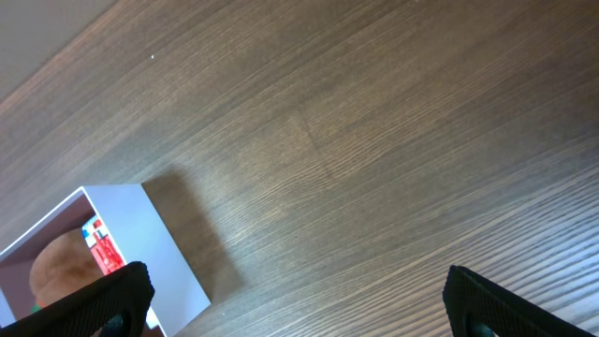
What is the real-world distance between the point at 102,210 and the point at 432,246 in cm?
36.9

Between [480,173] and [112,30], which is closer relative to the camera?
[480,173]

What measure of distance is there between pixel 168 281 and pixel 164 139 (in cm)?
18.3

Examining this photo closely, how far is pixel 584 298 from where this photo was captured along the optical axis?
308mm

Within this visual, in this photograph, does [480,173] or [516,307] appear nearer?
[516,307]

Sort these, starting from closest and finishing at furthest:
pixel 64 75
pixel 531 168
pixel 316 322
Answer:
pixel 531 168, pixel 316 322, pixel 64 75

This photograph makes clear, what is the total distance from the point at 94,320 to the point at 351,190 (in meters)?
0.309

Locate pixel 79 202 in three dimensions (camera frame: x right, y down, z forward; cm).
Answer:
(-25.2, 4.1, 34.9)

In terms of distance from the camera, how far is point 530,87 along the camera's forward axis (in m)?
0.322

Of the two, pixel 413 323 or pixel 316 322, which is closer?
pixel 413 323

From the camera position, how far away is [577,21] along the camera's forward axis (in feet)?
1.035

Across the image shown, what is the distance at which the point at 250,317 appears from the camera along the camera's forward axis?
1.246ft

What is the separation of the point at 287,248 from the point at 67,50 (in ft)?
1.432

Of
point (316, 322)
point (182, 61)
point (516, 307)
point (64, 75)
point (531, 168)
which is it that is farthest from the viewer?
point (64, 75)

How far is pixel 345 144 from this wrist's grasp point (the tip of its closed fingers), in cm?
27.9

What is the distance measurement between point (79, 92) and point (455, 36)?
1.677 ft

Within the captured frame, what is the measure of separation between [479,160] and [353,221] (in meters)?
0.154

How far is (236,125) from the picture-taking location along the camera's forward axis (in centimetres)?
39.0

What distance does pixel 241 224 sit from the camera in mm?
385

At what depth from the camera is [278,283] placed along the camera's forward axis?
0.373 m

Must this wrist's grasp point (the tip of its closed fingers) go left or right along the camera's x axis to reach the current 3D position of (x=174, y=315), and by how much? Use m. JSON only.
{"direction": "left", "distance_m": 0.135}

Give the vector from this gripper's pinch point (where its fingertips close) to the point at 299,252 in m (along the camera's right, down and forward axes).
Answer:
(0.004, 0.068, 0.274)

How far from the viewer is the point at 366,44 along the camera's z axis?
0.359 m

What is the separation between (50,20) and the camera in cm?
41.0

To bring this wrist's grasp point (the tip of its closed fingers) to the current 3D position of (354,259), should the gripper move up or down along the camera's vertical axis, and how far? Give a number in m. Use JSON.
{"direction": "down", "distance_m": 0.073}

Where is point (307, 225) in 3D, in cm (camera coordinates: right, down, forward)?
(1.3, 7.0, 36.8)

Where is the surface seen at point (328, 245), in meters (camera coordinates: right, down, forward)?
(0.038, 0.093, 0.362)
